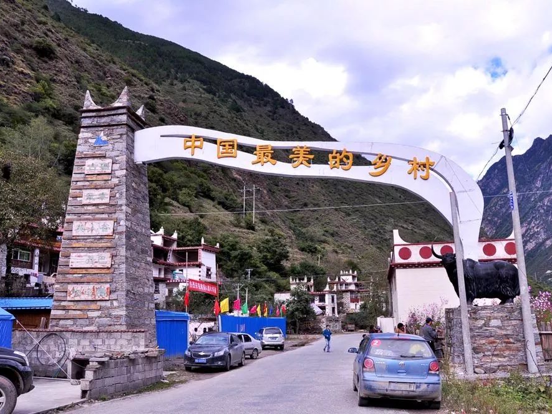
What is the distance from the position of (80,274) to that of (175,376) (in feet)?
14.6

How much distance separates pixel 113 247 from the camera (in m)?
13.9

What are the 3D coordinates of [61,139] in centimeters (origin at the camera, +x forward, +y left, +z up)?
(5604, 2402, 750)

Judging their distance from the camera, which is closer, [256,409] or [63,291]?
[256,409]

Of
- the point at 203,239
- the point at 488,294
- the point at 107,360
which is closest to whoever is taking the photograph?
the point at 107,360

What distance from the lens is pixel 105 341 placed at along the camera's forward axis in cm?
1310

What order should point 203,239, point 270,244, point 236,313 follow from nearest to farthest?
point 236,313 → point 203,239 → point 270,244

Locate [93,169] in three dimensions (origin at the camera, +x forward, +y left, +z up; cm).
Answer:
(1472, 537, 109)

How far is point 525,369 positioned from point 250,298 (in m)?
43.9

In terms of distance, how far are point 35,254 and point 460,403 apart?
34.5 meters

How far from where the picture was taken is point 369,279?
57.5 metres

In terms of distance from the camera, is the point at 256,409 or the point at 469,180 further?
the point at 469,180

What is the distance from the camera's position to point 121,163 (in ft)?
47.9

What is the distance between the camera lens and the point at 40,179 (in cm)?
2604

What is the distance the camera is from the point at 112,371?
1116 centimetres

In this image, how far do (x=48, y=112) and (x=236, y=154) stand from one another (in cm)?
5398

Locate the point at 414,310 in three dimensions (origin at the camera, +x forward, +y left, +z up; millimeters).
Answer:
(27480, -7600, -5701)

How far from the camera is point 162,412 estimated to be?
28.1 feet

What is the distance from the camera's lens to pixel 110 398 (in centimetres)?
1074

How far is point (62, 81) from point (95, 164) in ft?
221

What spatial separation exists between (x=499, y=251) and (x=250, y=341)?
14.4m

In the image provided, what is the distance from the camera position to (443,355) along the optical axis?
45.8ft

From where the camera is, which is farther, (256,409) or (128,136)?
(128,136)
